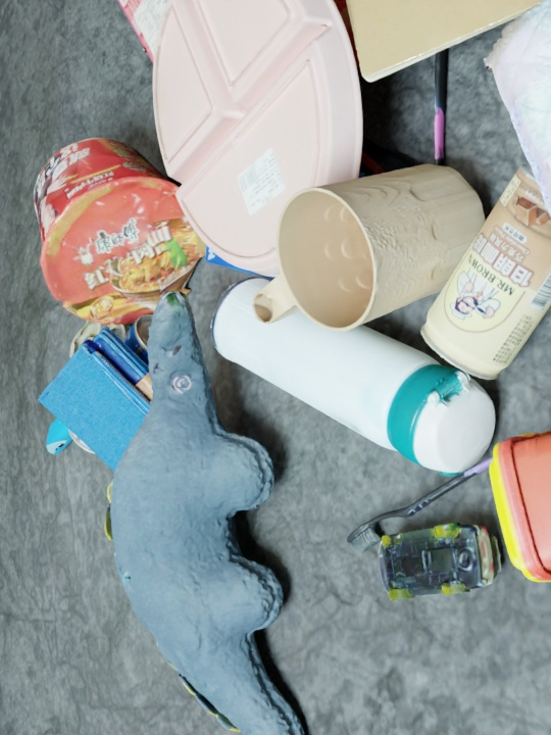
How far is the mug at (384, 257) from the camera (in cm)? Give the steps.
Endpoints: (262, 288), (474, 239)
Actual span ≈ 13.5 cm
Span in pixels = √((474 - 262)² + (288 - 239)²) = 218 px
Focal length ≈ 940 px
Distance from the camera = focal length × actual span / span in pixels = 940 × 13.5 / 218 = 58.2 cm
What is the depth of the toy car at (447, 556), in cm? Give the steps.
Endpoints: (380, 571), (500, 550)
Actual span ≈ 7.5 cm
Span in pixels = √((500 - 380)² + (571 - 550)²) = 122 px
Distance from the camera = focal length × actual span / span in pixels = 940 × 7.5 / 122 = 57.8 cm
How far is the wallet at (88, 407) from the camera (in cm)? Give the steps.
Endpoints: (117, 334), (49, 452)
Actual span ≈ 11.2 cm
Span in pixels = √((117 - 49)² + (452 - 334)²) = 136 px
Distance from the camera = focal length × actual span / span in pixels = 940 × 11.2 / 136 = 77.4 cm
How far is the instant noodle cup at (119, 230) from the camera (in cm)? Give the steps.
Endpoints: (115, 140), (115, 324)
Actual span ≈ 15.6 cm
Span in pixels = 324 - 140 = 184 px
Distance from the camera = focal length × actual span / span in pixels = 940 × 15.6 / 184 = 79.7 cm
